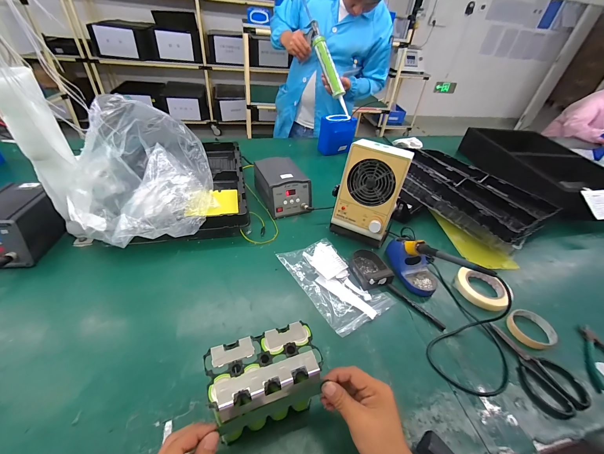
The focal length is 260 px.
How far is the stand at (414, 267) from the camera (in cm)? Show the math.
Endpoints: (401, 238), (420, 296)
Actual size ≈ 14.8 cm
Size in the image = √((420 - 401)² + (296 - 238)²) = 61 px
Distance = focal length · actual size / size in the image = 260 · 14.8 / 61 = 63.1 cm
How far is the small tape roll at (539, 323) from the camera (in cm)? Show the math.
Endpoints: (507, 316), (555, 344)
Actual size ≈ 11.7 cm
Size in the image = √((555 - 507)² + (344 - 316)²) = 56 px
Distance = focal length · actual size / size in the image = 260 · 11.7 / 56 = 54.3 cm
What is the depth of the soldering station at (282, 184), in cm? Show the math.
Endpoints: (282, 156), (282, 217)
Actual size ≈ 19.1 cm
Size in the image = 217 - 156 = 61 px
Distance = focal length · actual size / size in the image = 260 · 19.1 / 61 = 81.4 cm
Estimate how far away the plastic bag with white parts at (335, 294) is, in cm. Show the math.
Endpoints: (309, 245), (368, 321)
Actual size ≈ 21.9 cm
Size in the image = √((368 - 309)² + (321 - 245)²) = 96 px
Distance = focal length · actual size / size in the image = 260 · 21.9 / 96 = 59.3 cm
